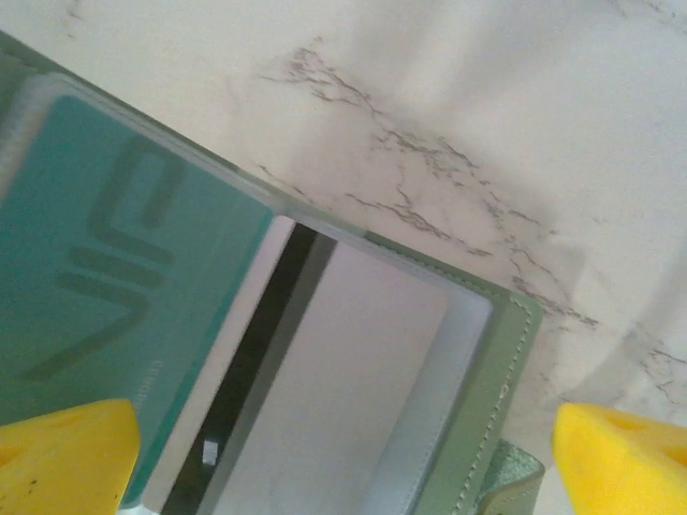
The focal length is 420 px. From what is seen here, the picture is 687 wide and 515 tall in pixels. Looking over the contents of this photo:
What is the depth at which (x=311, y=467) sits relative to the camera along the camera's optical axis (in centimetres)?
11.2

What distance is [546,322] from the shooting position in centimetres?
12.9

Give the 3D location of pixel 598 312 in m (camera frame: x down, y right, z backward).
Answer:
(0.016, 0.079, -0.130)

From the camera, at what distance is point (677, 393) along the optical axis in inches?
5.08

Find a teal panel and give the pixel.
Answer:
(119, 259)

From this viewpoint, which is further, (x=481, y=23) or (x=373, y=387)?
(x=481, y=23)

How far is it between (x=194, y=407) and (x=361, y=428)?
4.4 cm

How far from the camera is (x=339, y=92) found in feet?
0.429

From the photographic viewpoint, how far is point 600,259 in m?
0.131

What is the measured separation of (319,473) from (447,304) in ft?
0.188

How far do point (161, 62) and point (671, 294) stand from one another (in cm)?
17.4

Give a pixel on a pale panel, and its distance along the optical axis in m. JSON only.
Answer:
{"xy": [354, 376], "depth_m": 0.113}

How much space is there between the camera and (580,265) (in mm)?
130

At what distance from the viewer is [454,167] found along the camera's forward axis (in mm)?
131

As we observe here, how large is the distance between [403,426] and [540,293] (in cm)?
5.8

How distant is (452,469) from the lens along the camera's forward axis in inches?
4.71

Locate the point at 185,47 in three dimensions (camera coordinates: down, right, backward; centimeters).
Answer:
(-6.6, -4.9, -13.0)
